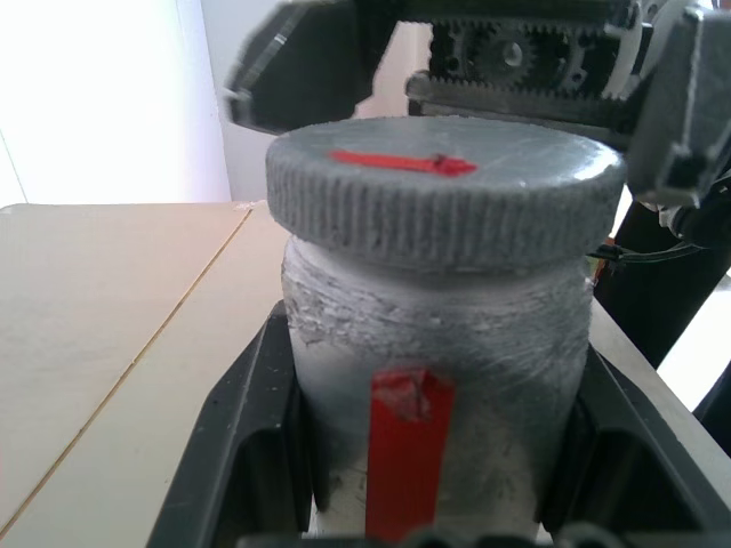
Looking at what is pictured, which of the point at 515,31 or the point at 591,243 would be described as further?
the point at 515,31

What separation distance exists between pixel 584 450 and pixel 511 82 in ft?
0.279

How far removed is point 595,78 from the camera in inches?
3.89

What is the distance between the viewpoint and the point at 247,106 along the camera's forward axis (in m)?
0.078

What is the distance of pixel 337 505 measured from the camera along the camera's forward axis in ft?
0.225

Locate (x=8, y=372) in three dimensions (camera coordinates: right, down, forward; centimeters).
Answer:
(-27.4, 7.5, 34.1)

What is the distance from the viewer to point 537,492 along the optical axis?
0.066 metres

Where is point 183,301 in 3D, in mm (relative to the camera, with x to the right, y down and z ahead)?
(-175, 26, 432)

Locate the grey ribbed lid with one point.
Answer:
[446,188]

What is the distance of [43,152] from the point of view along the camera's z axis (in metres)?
0.794

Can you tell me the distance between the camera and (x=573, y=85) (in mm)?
101

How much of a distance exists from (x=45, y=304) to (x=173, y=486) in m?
0.474

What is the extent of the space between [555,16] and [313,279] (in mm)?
85

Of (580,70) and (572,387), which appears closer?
(572,387)

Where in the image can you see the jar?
[434, 378]

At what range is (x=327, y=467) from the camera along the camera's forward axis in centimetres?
6.6

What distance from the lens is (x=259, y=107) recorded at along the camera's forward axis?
3.18 inches

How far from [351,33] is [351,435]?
0.084 m

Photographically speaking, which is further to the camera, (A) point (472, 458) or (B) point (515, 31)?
(B) point (515, 31)
